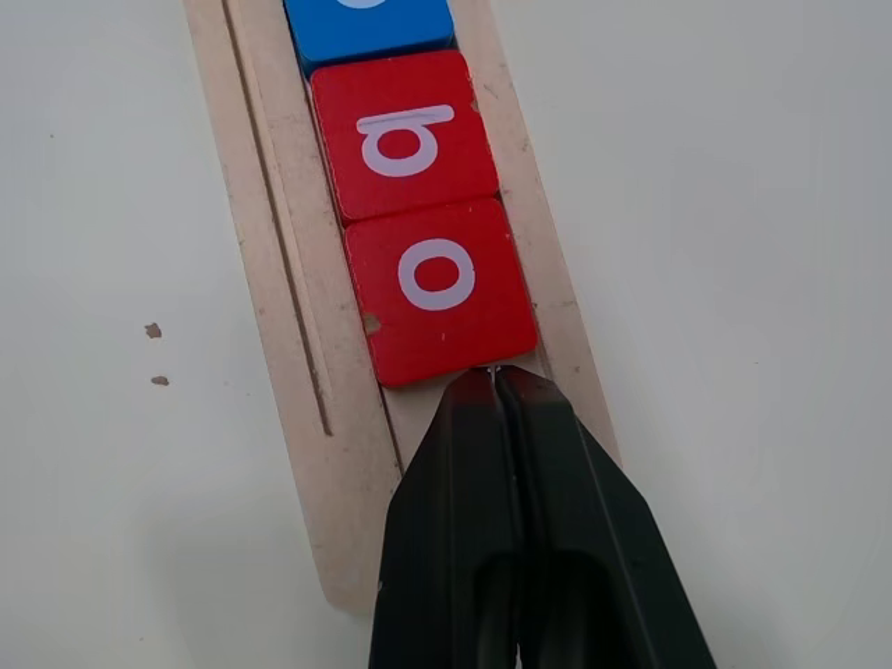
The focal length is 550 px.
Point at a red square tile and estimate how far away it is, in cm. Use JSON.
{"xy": [438, 279], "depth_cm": 10.6}
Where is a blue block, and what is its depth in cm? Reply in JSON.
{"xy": [332, 31], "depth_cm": 11.1}
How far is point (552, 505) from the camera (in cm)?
6.2
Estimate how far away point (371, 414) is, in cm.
10.5
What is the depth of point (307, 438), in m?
0.106
